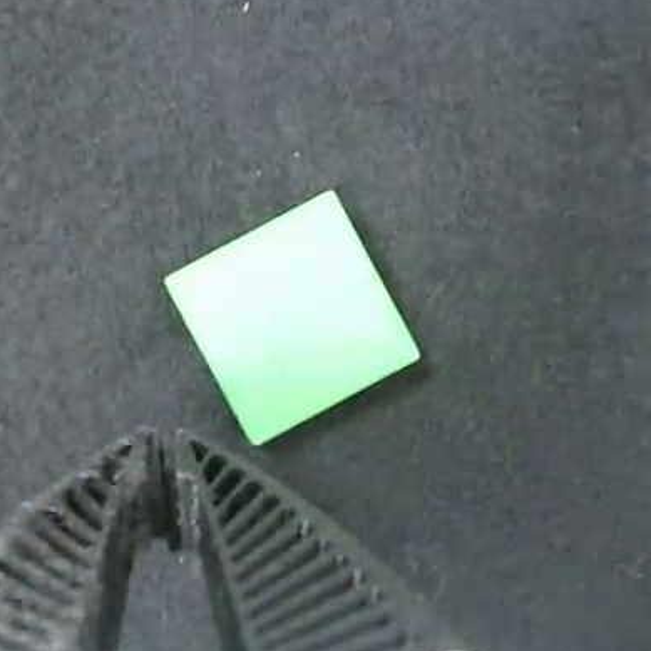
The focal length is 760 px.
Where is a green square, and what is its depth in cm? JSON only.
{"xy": [297, 327], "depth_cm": 13.8}
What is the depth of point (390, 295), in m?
0.148
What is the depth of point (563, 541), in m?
0.147
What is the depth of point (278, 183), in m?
0.148
